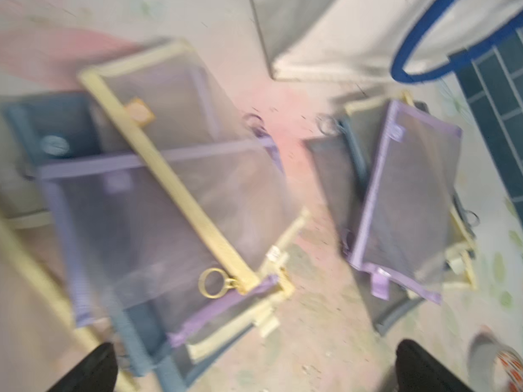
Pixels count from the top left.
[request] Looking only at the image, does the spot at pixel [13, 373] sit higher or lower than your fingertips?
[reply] The spot at pixel [13, 373] is lower in the image.
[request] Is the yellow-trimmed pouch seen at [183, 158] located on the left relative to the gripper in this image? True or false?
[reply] True
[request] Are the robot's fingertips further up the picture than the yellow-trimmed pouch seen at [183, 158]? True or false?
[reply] False.
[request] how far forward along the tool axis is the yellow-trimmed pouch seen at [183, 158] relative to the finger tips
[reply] Something like 20.1 cm.
